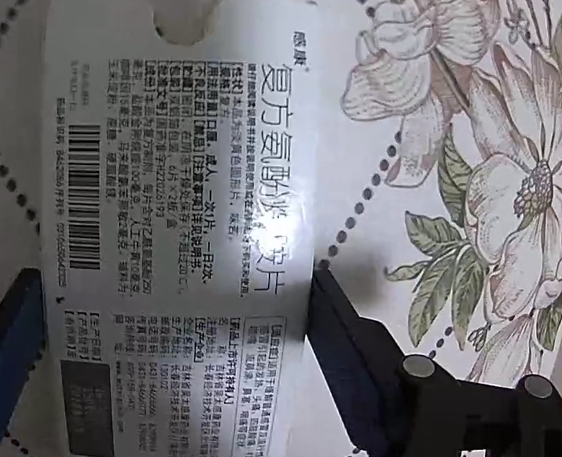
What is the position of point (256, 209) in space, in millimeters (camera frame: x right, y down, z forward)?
(-6, -5, 107)

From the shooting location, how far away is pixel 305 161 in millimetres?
109

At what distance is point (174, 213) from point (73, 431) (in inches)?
2.78

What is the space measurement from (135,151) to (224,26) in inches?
1.43

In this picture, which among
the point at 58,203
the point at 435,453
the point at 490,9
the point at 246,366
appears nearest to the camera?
the point at 435,453

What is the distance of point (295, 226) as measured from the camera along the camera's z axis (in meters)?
0.11

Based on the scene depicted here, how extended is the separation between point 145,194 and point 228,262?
2.6cm

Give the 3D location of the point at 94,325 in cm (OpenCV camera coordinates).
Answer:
(-4.5, 2.6, 10.3)

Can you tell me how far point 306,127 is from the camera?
10.7 cm

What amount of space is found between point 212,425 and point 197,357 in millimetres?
23

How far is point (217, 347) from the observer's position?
112 millimetres

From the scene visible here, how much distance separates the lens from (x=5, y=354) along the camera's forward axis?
78 mm

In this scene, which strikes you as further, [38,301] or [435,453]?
[38,301]

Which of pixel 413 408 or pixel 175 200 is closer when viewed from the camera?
pixel 413 408

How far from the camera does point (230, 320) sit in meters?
0.11

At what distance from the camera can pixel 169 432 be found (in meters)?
0.12

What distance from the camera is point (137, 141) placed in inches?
3.76

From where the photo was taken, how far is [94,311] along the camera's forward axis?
10.2 centimetres

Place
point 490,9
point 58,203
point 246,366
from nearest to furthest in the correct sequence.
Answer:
1. point 58,203
2. point 246,366
3. point 490,9

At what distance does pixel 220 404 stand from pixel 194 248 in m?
0.05

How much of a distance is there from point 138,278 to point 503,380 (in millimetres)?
200

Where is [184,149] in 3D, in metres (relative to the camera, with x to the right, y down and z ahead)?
(-0.022, -0.018, 0.099)

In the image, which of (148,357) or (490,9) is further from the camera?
(490,9)
